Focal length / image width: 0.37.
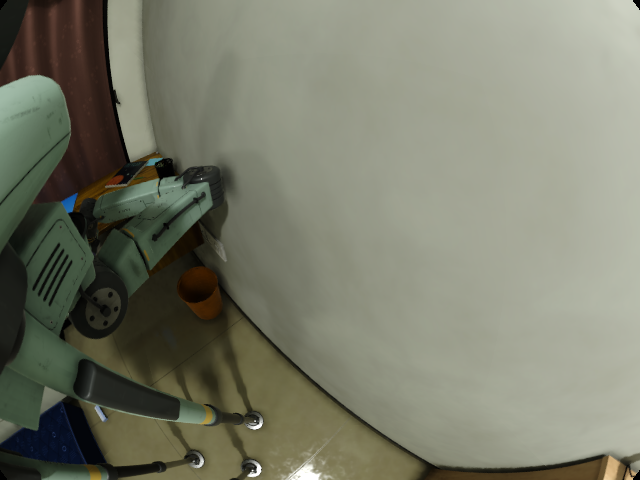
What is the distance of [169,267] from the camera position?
4.642ft

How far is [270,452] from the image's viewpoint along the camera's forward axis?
0.768 meters

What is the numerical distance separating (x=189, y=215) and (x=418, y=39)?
469mm

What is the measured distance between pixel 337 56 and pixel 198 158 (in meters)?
0.579

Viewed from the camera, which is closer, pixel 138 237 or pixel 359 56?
pixel 359 56

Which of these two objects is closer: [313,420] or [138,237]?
[138,237]

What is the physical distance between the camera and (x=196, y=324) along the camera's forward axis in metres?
1.178

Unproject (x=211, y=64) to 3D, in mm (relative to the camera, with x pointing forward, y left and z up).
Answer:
(372, 232, 375)

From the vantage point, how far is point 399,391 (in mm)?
506

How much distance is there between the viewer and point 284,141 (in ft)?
1.156

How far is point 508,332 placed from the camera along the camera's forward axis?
23.1cm

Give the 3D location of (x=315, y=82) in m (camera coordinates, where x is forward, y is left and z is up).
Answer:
(0.257, 0.006, 0.201)

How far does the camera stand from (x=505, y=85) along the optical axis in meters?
0.127

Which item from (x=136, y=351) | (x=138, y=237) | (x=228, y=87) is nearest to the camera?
(x=138, y=237)

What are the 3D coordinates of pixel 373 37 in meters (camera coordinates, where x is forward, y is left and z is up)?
(0.179, -0.056, 0.211)

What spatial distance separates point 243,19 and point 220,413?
770mm

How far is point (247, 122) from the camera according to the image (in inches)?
15.39

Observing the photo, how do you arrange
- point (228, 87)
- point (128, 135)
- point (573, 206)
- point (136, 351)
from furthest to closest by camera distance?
point (136, 351) → point (128, 135) → point (228, 87) → point (573, 206)

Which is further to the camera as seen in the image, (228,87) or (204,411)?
(228,87)

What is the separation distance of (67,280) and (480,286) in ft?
1.474

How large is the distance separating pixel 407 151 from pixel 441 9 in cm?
15.9

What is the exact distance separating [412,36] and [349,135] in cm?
14.2

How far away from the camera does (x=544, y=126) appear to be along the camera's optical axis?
120mm
